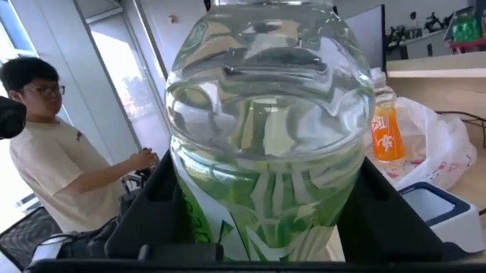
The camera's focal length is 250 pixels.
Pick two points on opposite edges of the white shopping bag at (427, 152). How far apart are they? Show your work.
True span ≈ 17.0 cm
Edges: (398, 126), (457, 180)
Apparent span = √((457 - 398)² + (180 - 126)²) = 80 px
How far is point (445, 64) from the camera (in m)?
0.598
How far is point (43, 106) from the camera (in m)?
1.108
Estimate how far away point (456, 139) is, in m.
0.462
